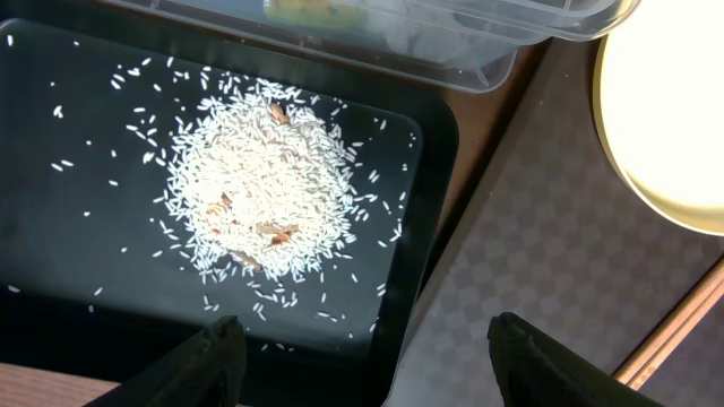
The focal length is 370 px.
Question: How far across, left or right, is the shallow black rectangular tray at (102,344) from the jaws in cm?
Answer: 15.9 cm to the left

Question: Compute the distance along the gripper's forward axis from the finger tips to the shallow black rectangular tray. In cm, please.
Answer: 8.9 cm

Question: In the image seen by the wrist camera, must the arm shift upward or downward to aim at the shallow black rectangular tray?
Answer: Down

